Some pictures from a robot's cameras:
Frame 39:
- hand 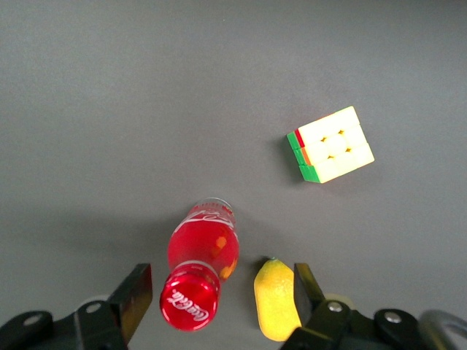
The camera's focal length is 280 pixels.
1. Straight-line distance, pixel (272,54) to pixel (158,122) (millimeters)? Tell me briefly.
The distance is about 145 millimeters.
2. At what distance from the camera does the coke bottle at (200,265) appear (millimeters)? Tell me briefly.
That's 141 millimeters.
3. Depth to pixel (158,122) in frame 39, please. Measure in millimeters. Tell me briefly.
306 millimeters or so.
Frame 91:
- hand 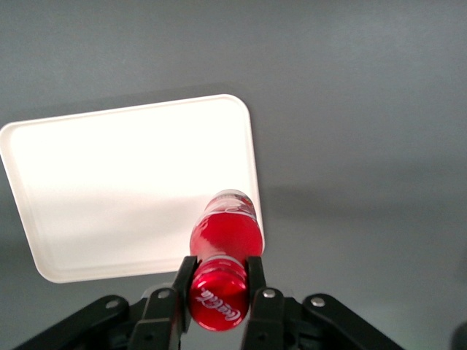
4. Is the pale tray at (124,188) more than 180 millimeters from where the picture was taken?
Yes
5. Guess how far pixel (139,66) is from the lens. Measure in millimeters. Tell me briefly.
Pixel (139,66) sits about 403 millimeters away.
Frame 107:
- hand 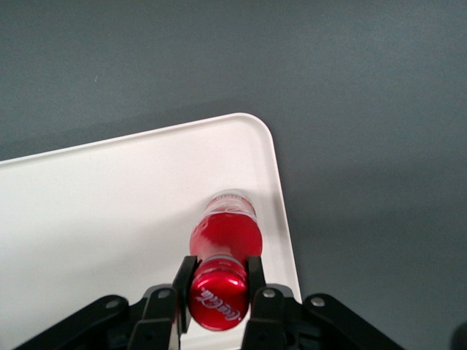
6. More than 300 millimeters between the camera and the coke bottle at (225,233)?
No
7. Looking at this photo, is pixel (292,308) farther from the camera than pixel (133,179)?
No
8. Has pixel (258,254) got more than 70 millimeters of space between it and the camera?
Yes
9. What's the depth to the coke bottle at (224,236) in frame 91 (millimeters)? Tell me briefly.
Roughly 166 millimeters.
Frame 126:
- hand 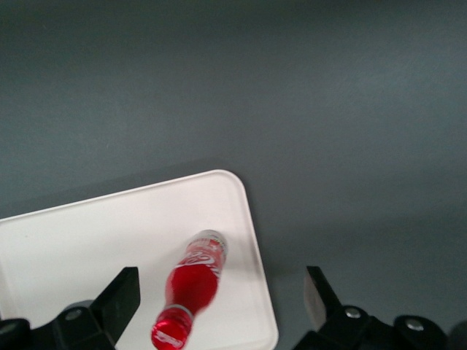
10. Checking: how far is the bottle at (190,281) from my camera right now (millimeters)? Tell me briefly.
Close to 234 millimeters.
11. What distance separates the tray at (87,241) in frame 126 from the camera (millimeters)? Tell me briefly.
I'd say 386 millimeters.
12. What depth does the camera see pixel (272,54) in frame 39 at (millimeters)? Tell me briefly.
Approximately 308 millimeters.
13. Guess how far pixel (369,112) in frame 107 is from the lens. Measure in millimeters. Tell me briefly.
About 305 millimeters.
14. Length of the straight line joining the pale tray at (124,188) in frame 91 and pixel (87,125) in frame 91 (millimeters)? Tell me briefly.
I'd say 110 millimeters.
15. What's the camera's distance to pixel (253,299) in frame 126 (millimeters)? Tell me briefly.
About 382 millimeters from the camera.
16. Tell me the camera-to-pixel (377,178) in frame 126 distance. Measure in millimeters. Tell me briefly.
Roughly 366 millimeters from the viewpoint.
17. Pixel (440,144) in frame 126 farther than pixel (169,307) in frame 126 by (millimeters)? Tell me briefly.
It's 156 millimeters farther away.
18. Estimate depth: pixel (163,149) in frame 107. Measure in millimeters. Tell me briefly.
Maybe 302 millimeters.
